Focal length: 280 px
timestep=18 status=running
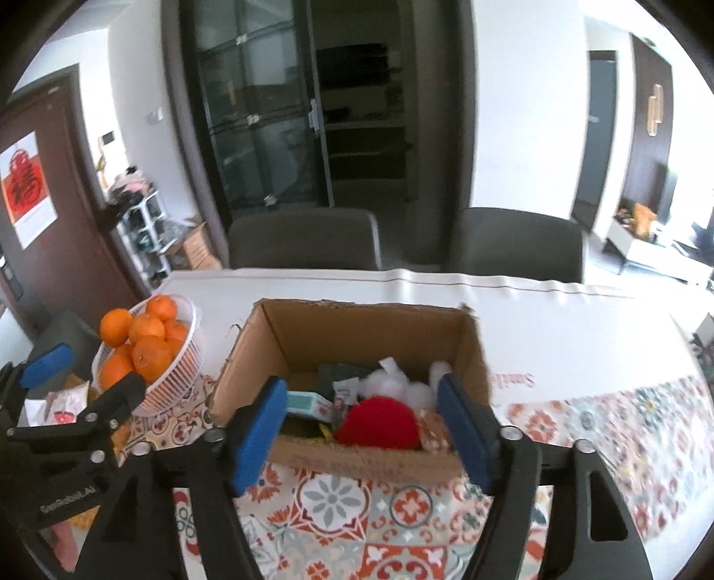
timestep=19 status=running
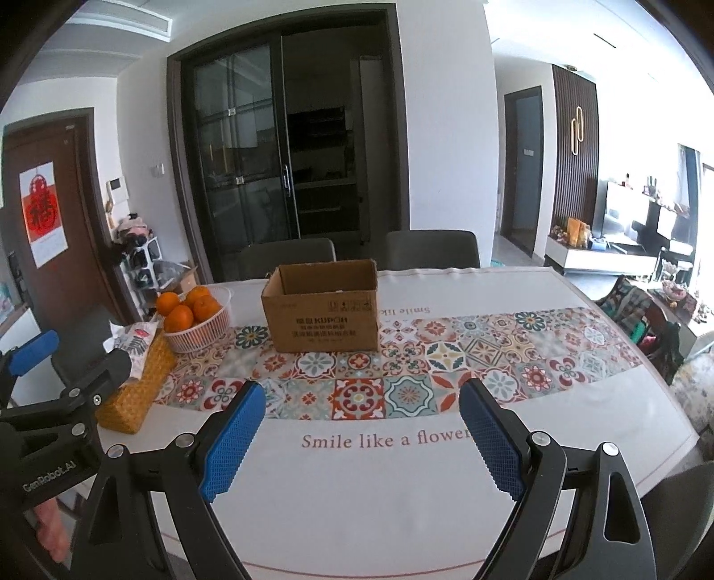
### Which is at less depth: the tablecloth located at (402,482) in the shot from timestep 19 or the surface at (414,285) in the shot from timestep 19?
The tablecloth located at (402,482) in the shot from timestep 19 is nearer.

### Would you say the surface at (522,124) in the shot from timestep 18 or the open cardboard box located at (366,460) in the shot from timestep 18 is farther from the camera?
Looks like the surface at (522,124) in the shot from timestep 18.

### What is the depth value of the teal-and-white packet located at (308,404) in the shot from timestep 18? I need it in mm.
277 mm from the camera.

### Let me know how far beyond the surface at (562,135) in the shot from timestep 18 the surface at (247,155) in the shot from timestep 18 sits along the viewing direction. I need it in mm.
441 mm, approximately.

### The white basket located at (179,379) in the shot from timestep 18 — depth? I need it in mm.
It's 356 mm away.

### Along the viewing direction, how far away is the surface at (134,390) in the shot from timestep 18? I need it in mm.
107 mm or so.

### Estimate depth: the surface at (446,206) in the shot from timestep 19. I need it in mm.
About 1607 mm.

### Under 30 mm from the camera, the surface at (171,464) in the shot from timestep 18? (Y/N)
N

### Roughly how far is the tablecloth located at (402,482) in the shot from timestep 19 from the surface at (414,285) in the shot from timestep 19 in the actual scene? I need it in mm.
It comes to 610 mm.

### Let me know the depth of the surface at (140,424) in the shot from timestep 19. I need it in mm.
Close to 404 mm.

